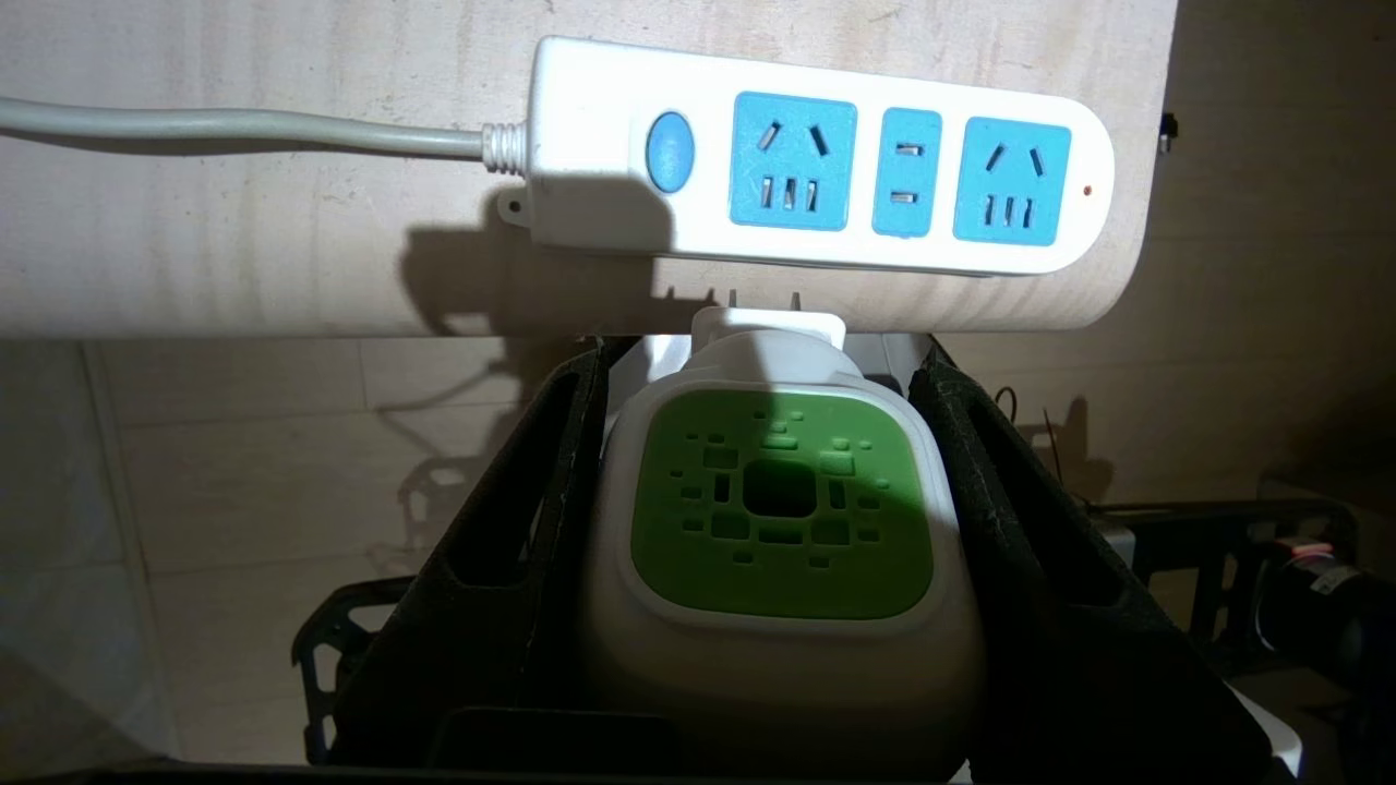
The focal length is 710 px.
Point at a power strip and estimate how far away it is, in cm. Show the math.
Location: (695, 156)
Edges: (797, 263), (820, 69)
Size in pixels = sqrt((820 - 797)^2 + (263 - 69)^2) = 195 px
Real size ≈ 5.2 cm
Depth = focal length * real size / size in pixels = 710 * 5.2 / 195 = 18.9 cm
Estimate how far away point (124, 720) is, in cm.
99.0
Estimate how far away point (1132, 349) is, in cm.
115.9
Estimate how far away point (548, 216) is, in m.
0.188
